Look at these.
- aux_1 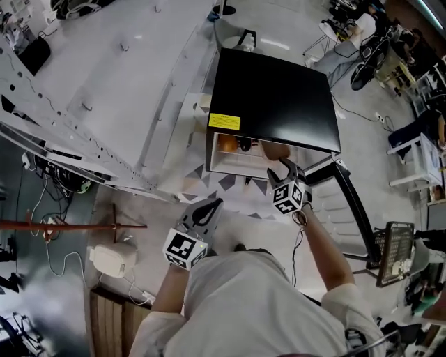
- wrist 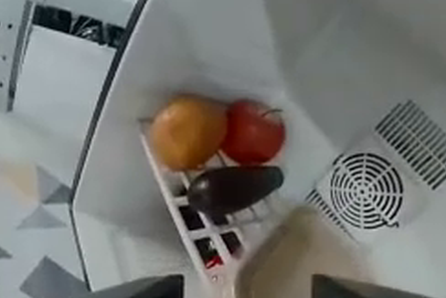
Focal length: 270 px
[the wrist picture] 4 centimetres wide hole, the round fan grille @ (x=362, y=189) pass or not No.
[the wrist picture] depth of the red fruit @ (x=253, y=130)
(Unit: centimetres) Approximately 30.3 centimetres.
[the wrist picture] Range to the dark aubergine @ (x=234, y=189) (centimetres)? Approximately 25.2 centimetres.
